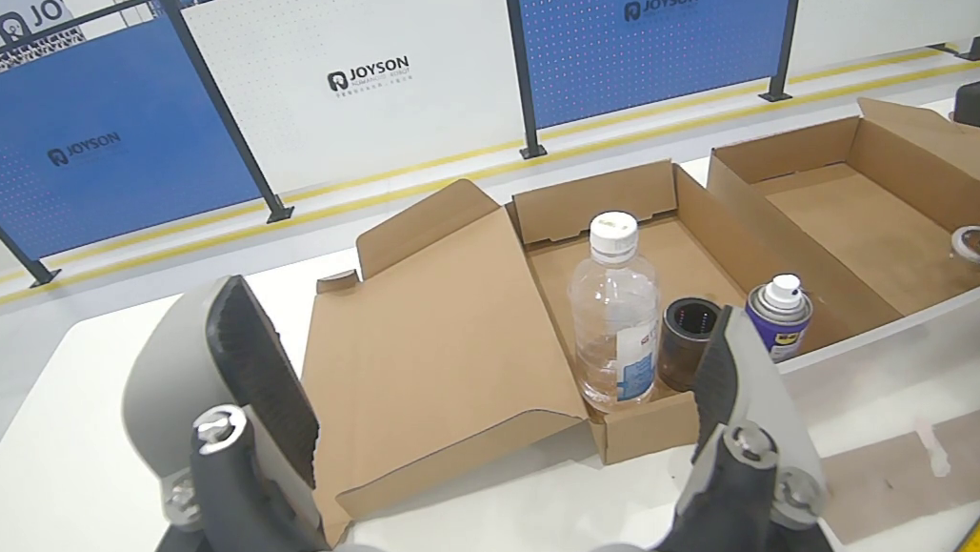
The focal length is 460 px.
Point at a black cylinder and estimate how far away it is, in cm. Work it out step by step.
Position in the image: (689, 316)
Edges: (665, 382), (697, 299)
Size in the image = sqrt((697 - 665)**2 + (382 - 299)**2) = 89 px
Real size ~ 7.8 cm
Distance from the camera = focal length * real size / size in the image = 460 * 7.8 / 89 = 40.3 cm
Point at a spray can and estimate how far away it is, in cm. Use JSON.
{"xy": [782, 310], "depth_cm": 32.3}
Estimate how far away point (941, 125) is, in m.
0.60
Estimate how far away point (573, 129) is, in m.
2.62
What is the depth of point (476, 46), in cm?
221.5
